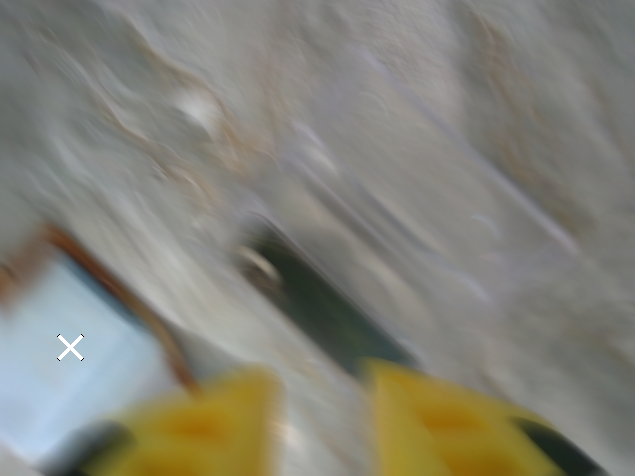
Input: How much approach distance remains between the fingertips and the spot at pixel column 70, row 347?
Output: 87mm
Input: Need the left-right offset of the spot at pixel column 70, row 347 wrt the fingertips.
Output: left: 130mm
